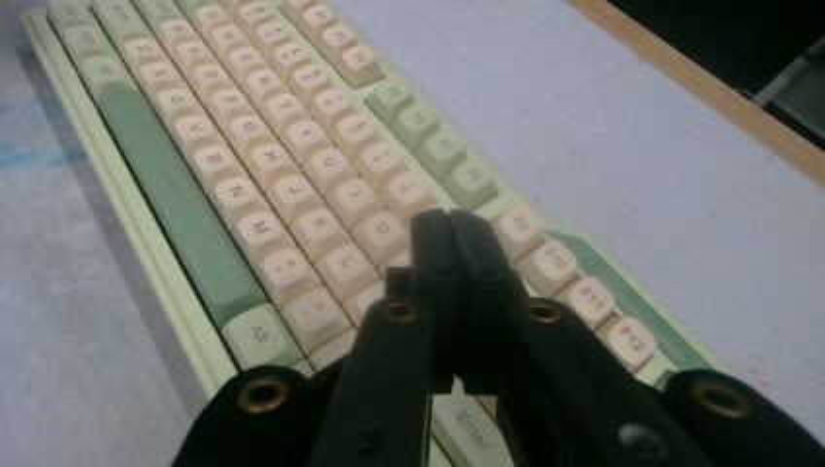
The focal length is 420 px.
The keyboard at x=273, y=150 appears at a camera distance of 0.17 meters.
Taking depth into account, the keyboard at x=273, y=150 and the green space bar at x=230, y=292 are 0.06 meters apart.
